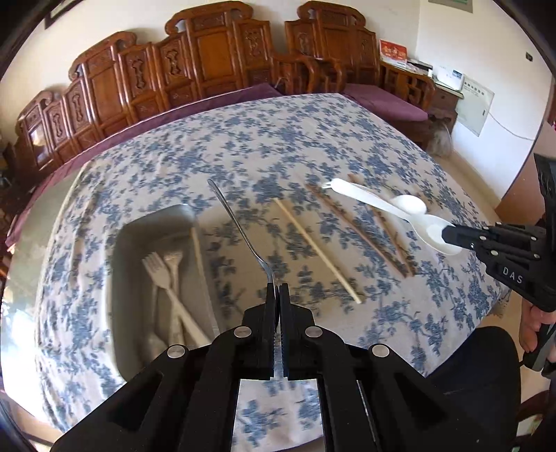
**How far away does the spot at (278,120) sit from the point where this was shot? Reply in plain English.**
It's about 49.6 centimetres away.

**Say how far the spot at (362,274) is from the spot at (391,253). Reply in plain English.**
approx 5.6 centimetres

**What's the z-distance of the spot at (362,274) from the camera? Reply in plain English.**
Roughly 24.8 centimetres.

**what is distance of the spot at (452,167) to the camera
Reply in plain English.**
Around 123.1 centimetres.

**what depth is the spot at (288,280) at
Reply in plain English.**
Close to 24.8 centimetres.

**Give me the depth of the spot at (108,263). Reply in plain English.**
26.6 centimetres, roughly.

